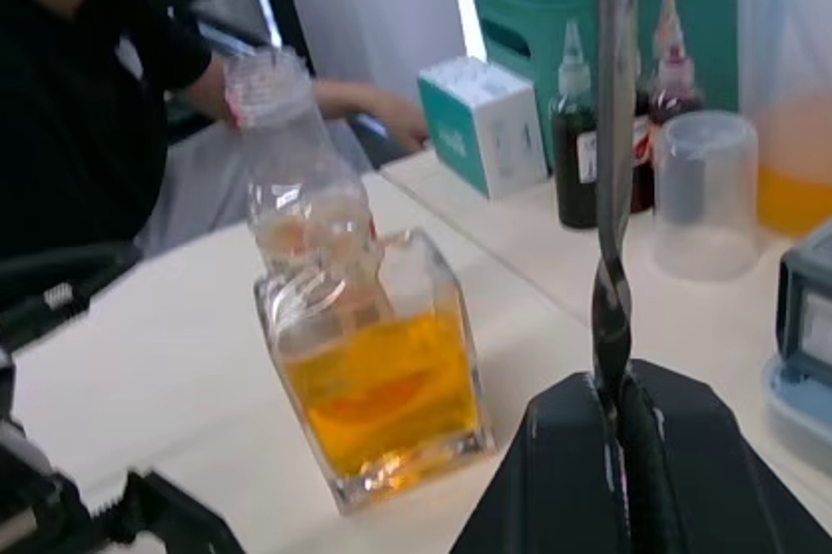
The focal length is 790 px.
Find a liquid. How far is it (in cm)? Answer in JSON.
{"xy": [386, 397], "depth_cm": 36.9}
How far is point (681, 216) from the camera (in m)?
0.494
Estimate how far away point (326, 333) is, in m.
0.346
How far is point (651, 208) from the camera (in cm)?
58.5
